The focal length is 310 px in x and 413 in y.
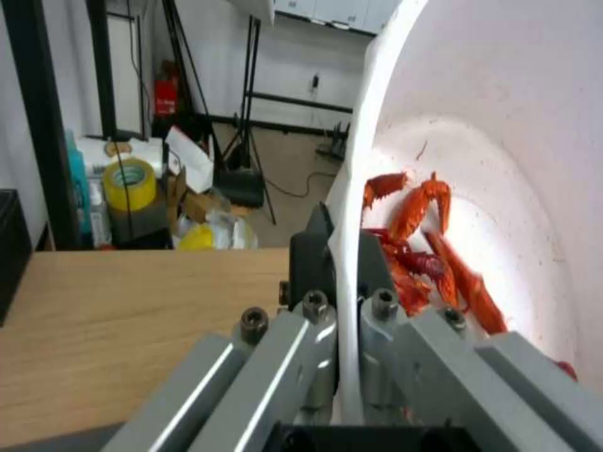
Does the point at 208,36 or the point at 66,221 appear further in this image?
the point at 208,36

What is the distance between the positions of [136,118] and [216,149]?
2.264 feet

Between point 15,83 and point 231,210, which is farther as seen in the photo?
point 231,210

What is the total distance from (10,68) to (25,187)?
0.184 meters

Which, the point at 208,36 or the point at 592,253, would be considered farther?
the point at 208,36

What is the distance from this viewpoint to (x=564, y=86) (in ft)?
0.610

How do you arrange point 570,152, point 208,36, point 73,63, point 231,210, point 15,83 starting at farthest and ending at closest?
point 208,36 → point 231,210 → point 73,63 → point 15,83 → point 570,152

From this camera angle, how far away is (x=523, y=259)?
221mm

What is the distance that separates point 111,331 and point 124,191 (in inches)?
16.48

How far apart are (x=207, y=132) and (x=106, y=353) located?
1987 mm

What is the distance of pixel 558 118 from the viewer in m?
0.196

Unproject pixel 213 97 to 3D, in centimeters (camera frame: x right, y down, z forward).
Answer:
(-76.7, -84.5, 264.4)

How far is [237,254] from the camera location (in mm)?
625

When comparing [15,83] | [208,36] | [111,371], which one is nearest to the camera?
[111,371]

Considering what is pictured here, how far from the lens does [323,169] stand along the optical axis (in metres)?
2.702

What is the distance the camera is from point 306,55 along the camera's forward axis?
266.2 cm

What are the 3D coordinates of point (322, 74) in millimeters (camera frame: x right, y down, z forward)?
(191, -1049, 2786)

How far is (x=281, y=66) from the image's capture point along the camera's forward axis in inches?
103.94

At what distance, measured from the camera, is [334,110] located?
2836 millimetres

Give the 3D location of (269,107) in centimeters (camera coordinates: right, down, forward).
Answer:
(-29.5, -81.5, 275.6)

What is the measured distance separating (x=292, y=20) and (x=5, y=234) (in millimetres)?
2454

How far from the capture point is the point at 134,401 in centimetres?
40.1

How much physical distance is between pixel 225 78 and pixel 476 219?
2.667 m
